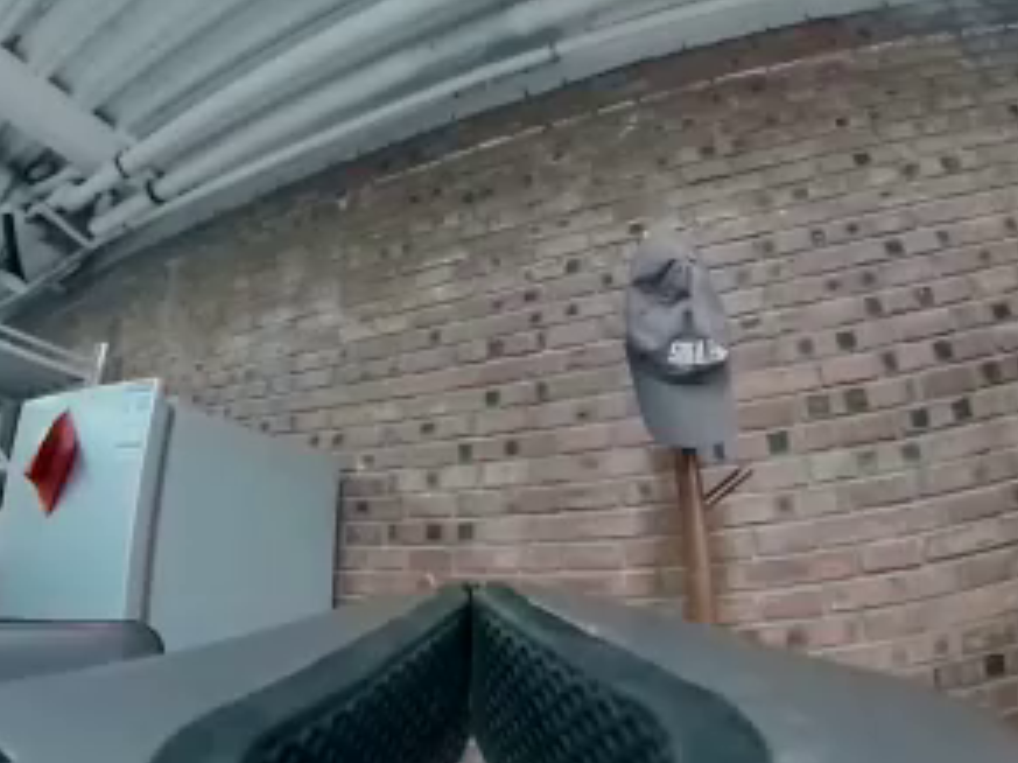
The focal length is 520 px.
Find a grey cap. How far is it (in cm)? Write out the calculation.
Position in the image: (673, 313)
Opposite edges: (672, 234), (685, 451)
Size in pixels = √((685 - 672)² + (451 - 234)²) = 217 px
True size ≈ 26.9 cm
Distance = focal length · true size / size in pixels = 520 · 26.9 / 217 = 64.5 cm
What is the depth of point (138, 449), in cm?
73.4
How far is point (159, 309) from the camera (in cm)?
194.8
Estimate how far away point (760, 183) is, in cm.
111.3
